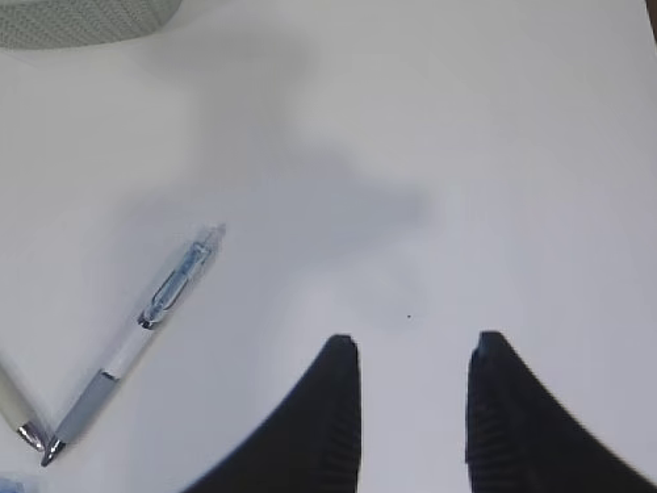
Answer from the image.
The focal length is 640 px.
Query: Please estimate how far the beige pen lies ahead of the gripper tips along its pointing axis.
Result: 17.6 cm
Query: How far must I translate sideways so my jaws align with the beige pen?
Result: 20.7 cm left
Query: What is the vertical displacement of the beige pen from the gripper axis in the gripper's own frame?
Result: 15.7 cm down
